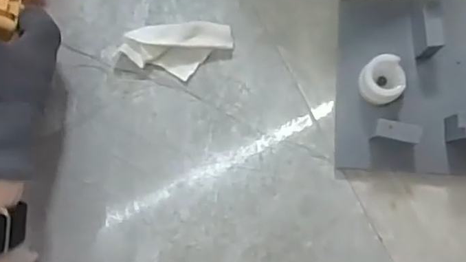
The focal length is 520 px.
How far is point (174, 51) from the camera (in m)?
0.342
